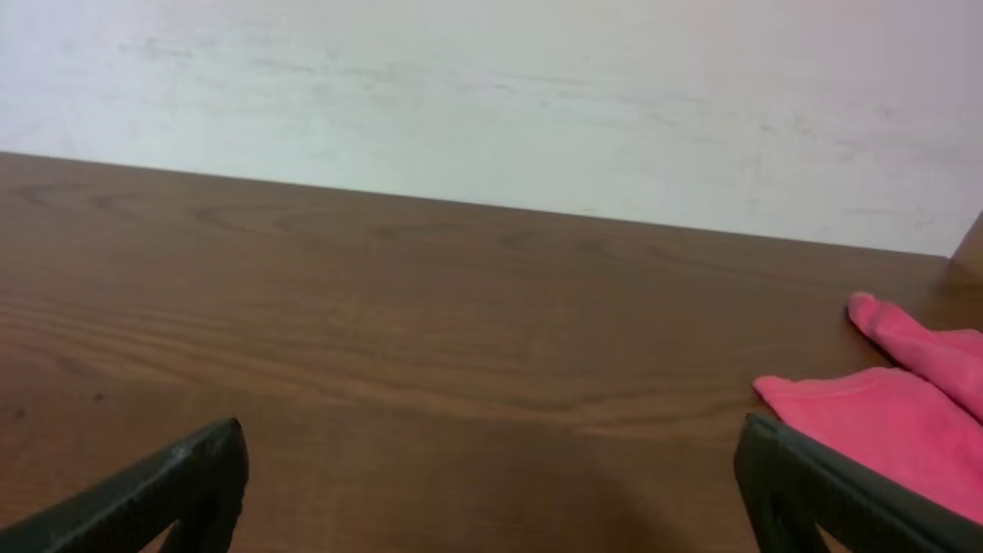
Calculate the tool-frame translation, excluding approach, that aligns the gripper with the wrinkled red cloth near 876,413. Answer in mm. 281 millimetres right, then 170 millimetres down
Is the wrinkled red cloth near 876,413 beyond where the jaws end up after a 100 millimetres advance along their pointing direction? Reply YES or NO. YES
